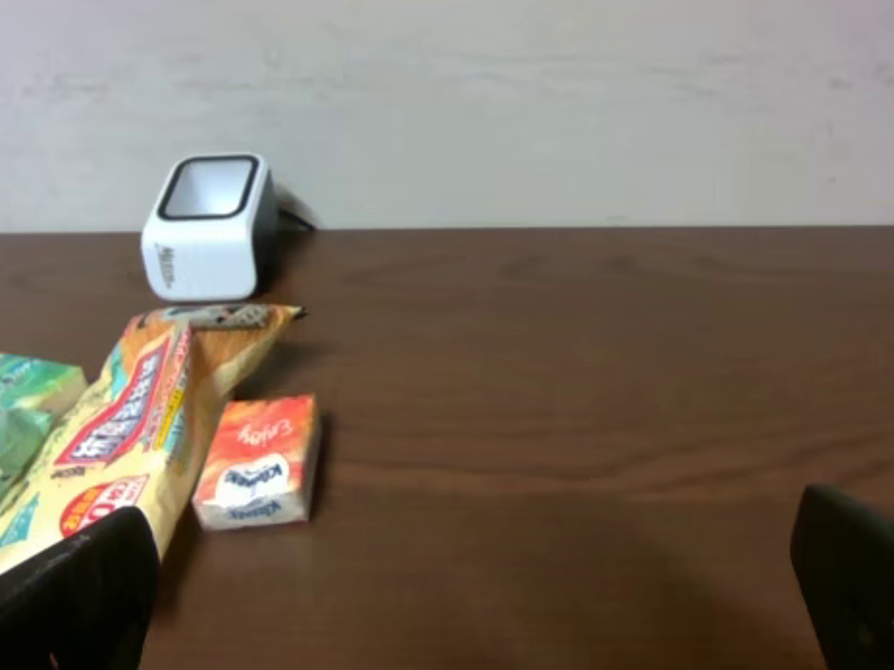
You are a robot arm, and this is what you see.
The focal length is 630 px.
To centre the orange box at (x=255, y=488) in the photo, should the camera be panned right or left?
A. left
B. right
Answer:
A
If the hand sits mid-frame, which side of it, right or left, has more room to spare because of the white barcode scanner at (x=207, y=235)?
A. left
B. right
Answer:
B
